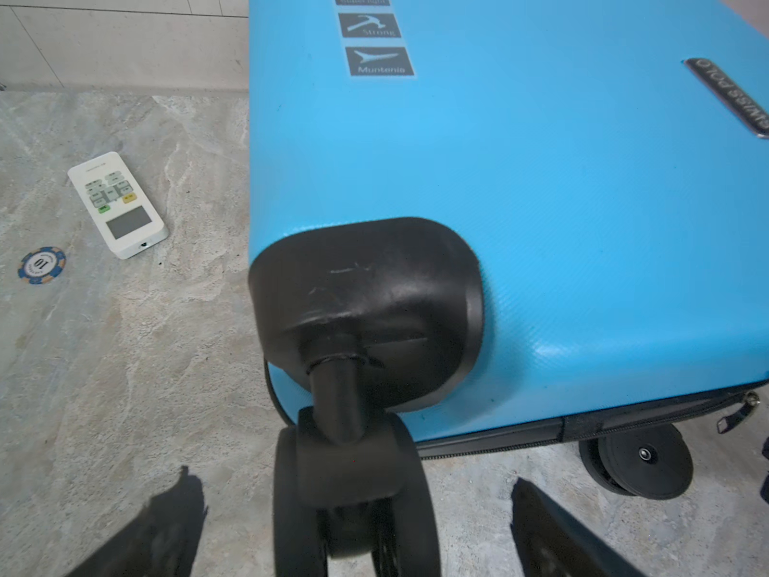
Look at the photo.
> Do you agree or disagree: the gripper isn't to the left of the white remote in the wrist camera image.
agree
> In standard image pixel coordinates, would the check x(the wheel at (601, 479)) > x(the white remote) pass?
yes
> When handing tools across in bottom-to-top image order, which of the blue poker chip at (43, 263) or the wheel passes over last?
the blue poker chip
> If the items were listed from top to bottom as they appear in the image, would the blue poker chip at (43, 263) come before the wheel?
yes
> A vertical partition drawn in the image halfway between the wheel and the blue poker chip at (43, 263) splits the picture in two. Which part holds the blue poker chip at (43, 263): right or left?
left
